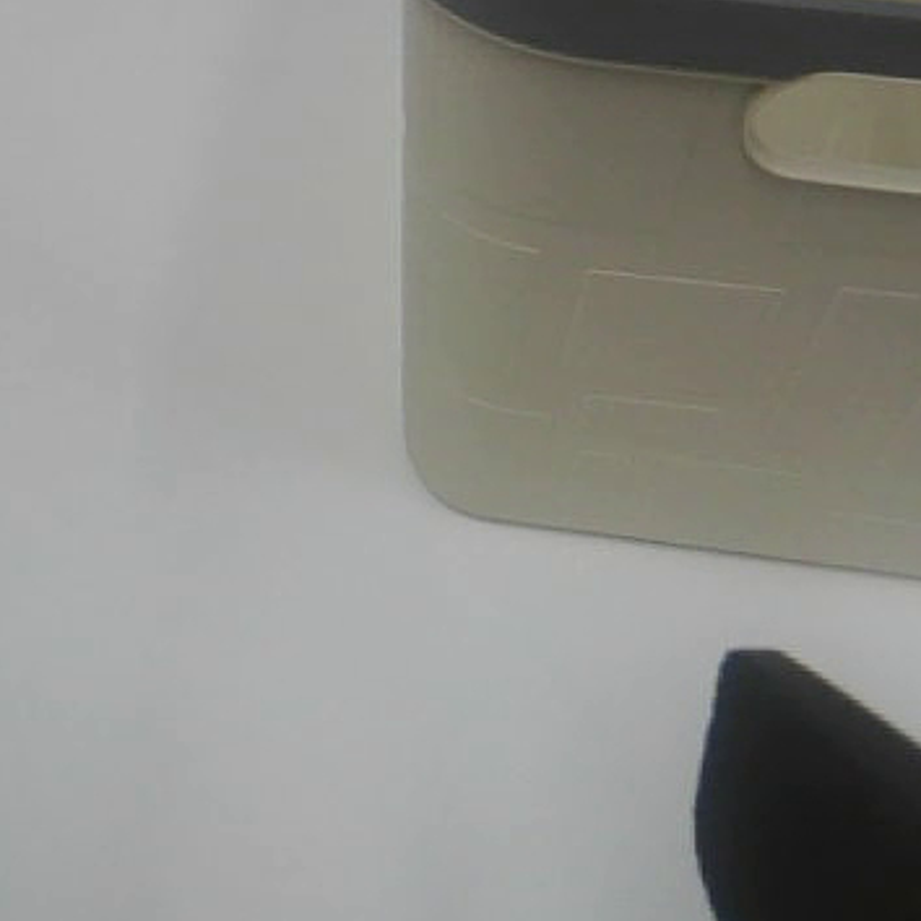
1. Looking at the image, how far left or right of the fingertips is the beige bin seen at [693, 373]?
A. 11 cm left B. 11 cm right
B. 11 cm right
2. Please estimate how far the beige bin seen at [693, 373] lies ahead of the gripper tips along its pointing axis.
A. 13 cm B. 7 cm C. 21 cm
C. 21 cm
